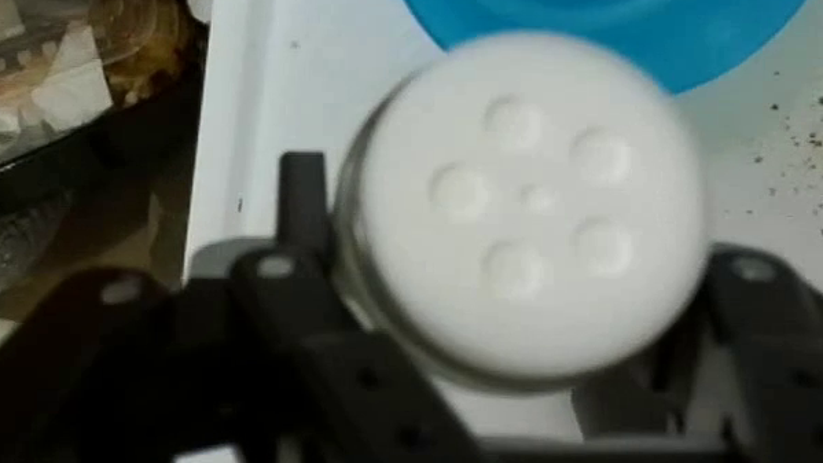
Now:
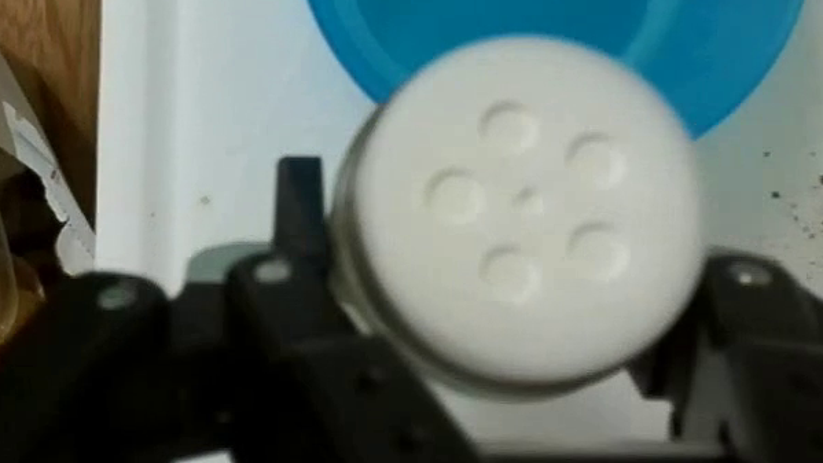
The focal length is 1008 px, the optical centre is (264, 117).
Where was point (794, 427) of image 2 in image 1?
on the gripper
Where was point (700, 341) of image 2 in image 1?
on the gripper
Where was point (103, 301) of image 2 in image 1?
on the gripper
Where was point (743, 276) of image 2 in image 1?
on the gripper
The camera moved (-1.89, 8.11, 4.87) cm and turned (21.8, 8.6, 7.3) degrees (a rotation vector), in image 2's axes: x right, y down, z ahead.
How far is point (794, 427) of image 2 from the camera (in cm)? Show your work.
Match in image 1: it moves with the camera, so can't triangulate
Estimated depth ≈ 9.0 cm
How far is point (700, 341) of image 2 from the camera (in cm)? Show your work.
Match in image 1: it moves with the camera, so can't triangulate
Estimated depth ≈ 11.8 cm
